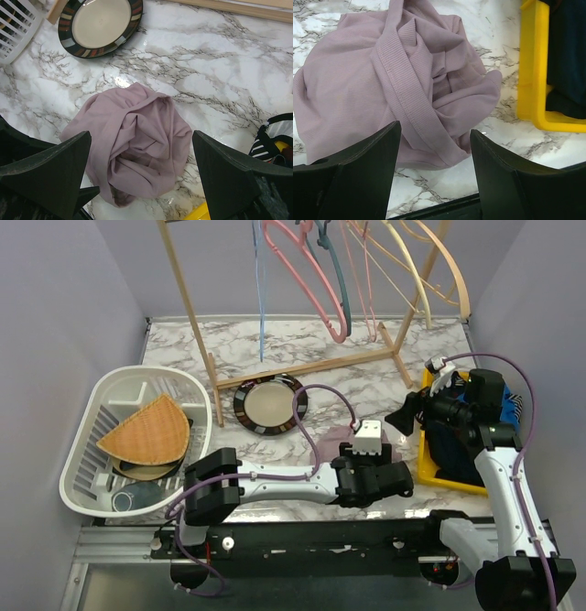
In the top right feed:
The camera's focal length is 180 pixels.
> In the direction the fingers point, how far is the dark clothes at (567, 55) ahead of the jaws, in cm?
13.1 centimeters.
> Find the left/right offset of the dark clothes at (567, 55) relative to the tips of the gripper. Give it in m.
Right: 0.178 meters.
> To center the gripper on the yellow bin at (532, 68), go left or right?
Right.
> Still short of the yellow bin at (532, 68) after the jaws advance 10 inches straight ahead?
No.
